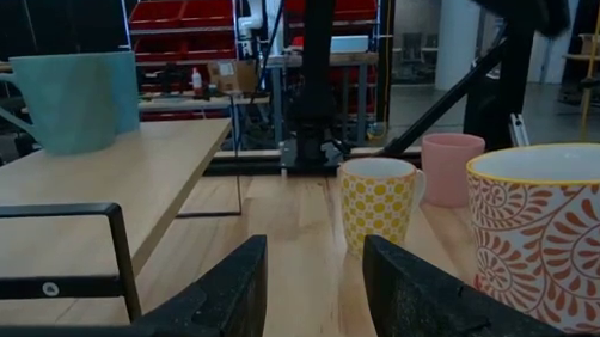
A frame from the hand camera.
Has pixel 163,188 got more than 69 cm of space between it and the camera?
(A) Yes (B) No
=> B
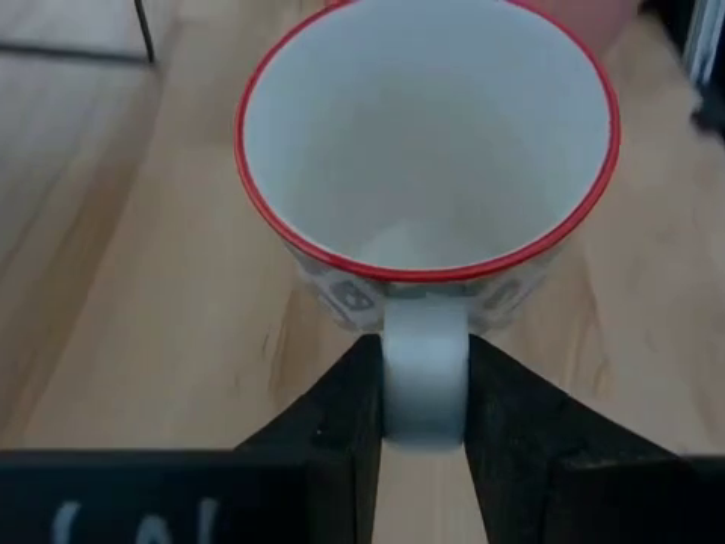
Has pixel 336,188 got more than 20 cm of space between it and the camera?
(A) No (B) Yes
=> A
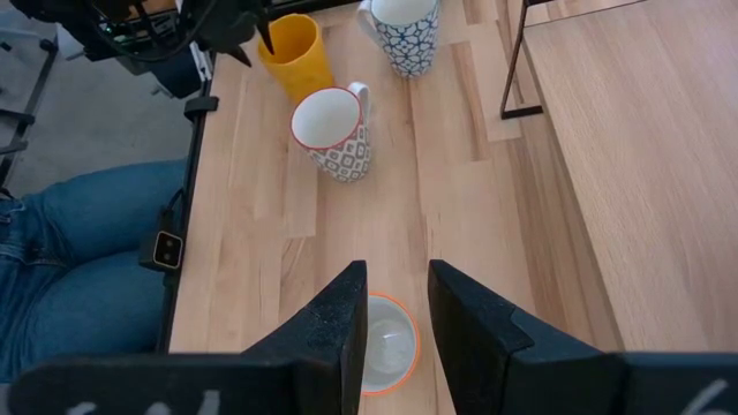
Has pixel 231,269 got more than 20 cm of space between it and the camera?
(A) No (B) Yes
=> B
